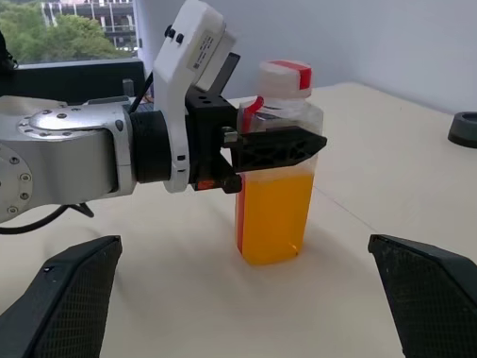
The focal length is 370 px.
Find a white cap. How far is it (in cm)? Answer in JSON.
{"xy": [285, 79], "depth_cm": 25.2}
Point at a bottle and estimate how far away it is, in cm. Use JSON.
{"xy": [272, 201], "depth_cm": 29.2}
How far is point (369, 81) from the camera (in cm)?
81.2
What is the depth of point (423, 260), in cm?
7.9
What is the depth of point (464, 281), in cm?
7.0
